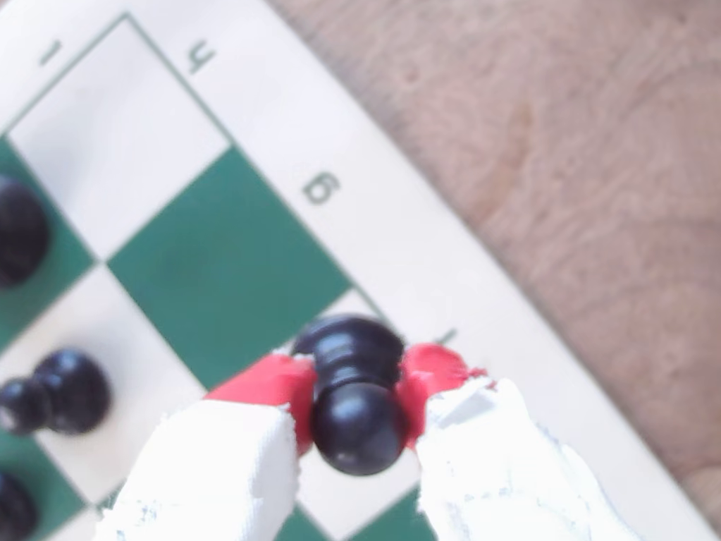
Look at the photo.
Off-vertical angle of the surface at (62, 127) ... 90 degrees
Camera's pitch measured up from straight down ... 5 degrees
